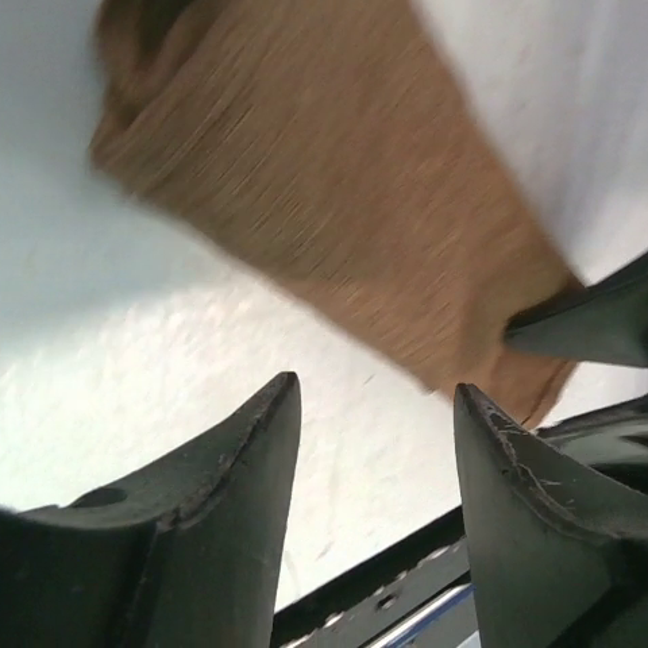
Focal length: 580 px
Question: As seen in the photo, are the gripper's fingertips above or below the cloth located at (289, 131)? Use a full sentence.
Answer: The gripper's fingertips appear below the cloth located at (289, 131) in the photo.

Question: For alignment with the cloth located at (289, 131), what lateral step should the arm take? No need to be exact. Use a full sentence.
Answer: For the fingers to line up with the cloth located at (289, 131), the hand should shift 2cm left.

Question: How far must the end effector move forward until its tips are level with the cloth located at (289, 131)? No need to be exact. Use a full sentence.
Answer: Only counting the approach direction, the cloth located at (289, 131) is forward of the fingertip plane by 5cm.

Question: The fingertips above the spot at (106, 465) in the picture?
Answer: Yes.

